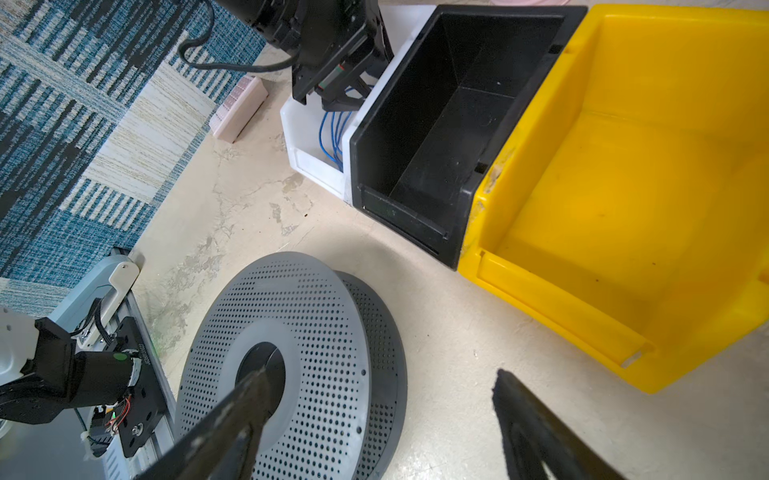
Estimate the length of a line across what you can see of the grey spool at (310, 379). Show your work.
True size ≈ 20.6 cm
Opposite edges: (199, 329), (402, 422)
Apparent size = √((402 - 199)² + (422 - 329)²) = 223 px
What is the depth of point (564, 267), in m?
0.200
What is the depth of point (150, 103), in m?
0.533
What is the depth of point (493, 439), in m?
0.188
